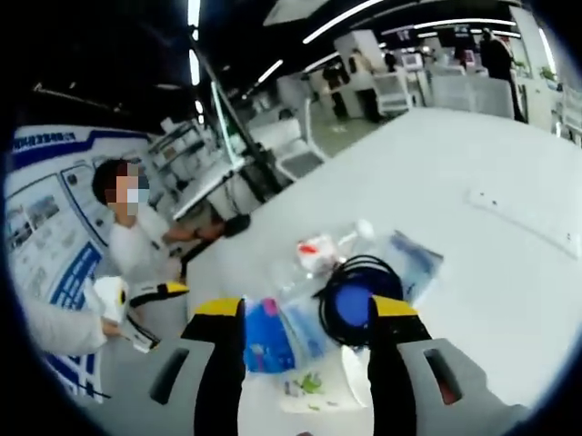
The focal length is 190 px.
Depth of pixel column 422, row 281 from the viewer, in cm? Approximately 19.8 cm.
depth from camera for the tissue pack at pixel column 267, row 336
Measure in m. That's 0.233 m.
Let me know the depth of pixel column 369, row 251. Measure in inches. I'd estimate 11.2 in.
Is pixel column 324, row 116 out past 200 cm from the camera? yes
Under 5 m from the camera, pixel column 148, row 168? yes
